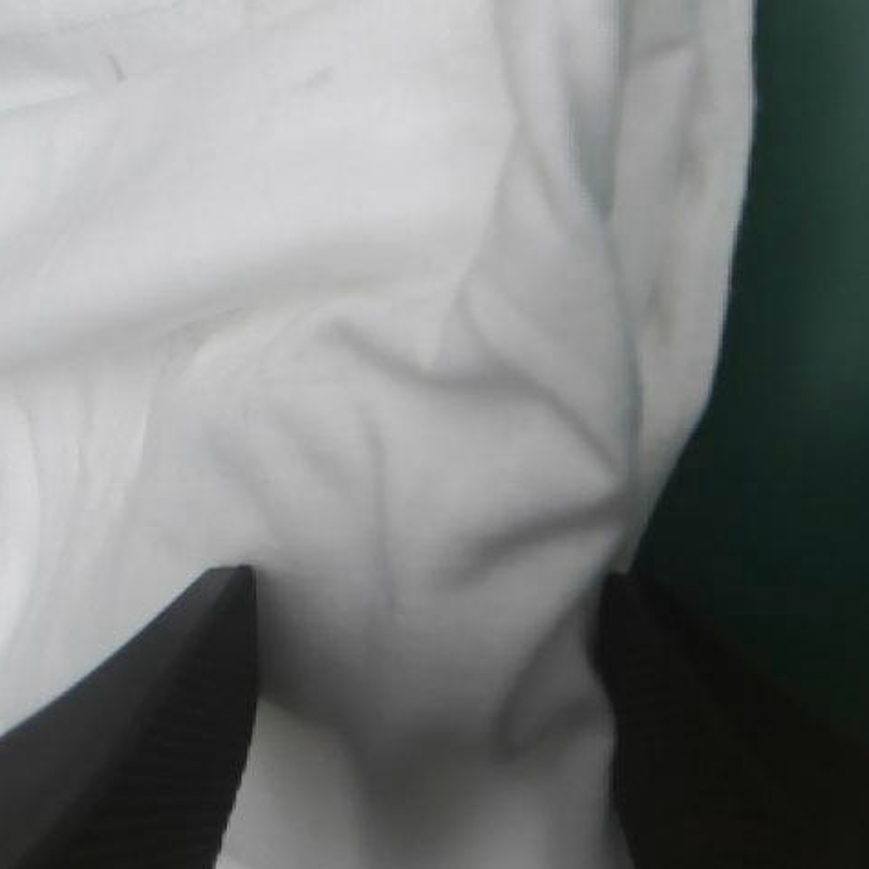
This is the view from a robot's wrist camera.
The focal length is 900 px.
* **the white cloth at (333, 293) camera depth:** 12cm.
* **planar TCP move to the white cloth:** 1cm to the left / 4cm up.
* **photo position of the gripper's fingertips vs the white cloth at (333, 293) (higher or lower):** Lower.
